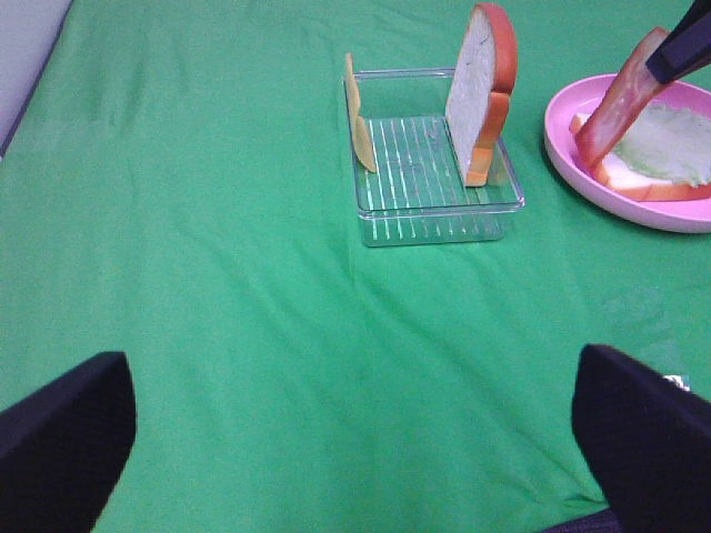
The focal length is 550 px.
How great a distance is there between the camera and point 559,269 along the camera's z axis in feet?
1.473

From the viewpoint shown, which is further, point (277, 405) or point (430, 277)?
point (430, 277)

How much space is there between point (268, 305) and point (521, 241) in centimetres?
21.9

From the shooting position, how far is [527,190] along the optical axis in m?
0.506

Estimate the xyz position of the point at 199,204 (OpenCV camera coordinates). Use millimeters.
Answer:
(-137, -33, 489)

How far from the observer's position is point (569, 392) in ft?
1.249

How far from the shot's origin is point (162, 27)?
0.676m

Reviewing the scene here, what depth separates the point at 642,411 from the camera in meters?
0.097

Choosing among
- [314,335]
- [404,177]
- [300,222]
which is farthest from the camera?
[404,177]

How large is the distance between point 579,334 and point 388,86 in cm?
31.9

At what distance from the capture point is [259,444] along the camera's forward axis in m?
0.355

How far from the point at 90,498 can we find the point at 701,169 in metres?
0.530

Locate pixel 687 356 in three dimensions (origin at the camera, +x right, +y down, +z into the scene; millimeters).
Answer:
(241, 83, 399)

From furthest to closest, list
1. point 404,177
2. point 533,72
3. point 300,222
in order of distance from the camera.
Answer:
1. point 533,72
2. point 404,177
3. point 300,222

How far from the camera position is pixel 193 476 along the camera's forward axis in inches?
13.46

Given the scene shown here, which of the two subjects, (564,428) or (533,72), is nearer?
(564,428)

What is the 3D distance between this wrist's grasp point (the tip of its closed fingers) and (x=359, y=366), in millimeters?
275

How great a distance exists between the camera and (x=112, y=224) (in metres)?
0.472

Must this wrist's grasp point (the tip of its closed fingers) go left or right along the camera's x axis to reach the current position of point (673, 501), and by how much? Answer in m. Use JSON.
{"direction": "right", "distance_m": 0.052}

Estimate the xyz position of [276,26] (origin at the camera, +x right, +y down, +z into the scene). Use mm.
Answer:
(-96, -268, 683)

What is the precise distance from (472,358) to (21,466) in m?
0.346

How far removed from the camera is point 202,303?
42.3cm

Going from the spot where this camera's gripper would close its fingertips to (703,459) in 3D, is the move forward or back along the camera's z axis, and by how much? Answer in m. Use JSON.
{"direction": "back", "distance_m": 0.039}

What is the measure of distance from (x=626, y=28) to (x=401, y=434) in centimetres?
59.9

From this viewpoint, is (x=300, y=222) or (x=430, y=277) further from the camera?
(x=300, y=222)

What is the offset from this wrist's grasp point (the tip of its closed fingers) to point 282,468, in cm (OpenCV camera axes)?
(-4.4, 11.0, 22.5)

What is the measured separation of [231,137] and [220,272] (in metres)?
0.169
